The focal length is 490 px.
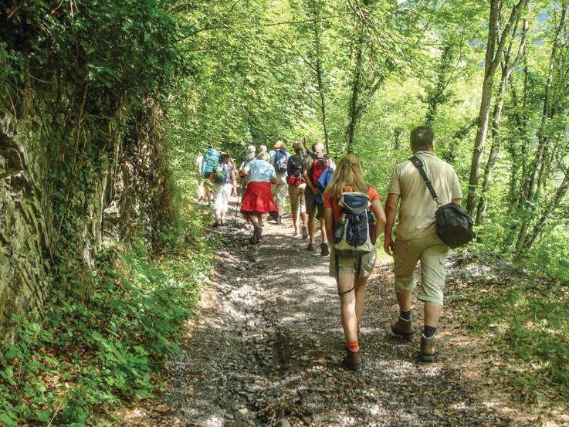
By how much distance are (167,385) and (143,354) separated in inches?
16.8

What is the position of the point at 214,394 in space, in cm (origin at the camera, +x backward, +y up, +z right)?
(-511, -190, -74)

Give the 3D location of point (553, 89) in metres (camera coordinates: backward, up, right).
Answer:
(-15.95, 3.91, 8.43)

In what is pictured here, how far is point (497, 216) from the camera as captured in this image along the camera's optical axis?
11390 millimetres

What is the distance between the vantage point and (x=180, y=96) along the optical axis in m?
8.72

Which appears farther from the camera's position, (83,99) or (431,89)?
(431,89)

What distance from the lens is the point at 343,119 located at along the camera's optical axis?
19928 mm

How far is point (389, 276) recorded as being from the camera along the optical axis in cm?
928

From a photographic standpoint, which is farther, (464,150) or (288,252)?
(464,150)

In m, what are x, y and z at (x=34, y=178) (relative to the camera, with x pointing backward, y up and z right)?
(-4.64, 0.34, -2.45)

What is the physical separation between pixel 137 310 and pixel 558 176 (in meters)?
10.2

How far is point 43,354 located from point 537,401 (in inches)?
173

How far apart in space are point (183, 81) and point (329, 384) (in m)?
4.50

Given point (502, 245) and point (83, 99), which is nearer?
point (83, 99)

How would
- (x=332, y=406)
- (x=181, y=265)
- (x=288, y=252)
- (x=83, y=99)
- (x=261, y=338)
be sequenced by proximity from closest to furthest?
(x=332, y=406), (x=83, y=99), (x=261, y=338), (x=181, y=265), (x=288, y=252)

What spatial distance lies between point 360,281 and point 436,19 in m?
8.28

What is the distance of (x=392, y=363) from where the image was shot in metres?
5.43

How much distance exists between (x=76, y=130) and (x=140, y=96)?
1.42 m

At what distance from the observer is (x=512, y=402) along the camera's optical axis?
4.51 meters

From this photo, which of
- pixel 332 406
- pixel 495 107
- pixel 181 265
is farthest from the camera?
pixel 495 107

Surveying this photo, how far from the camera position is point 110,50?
4.96 m

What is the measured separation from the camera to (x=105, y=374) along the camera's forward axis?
4.42m

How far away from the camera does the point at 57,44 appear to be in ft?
14.8
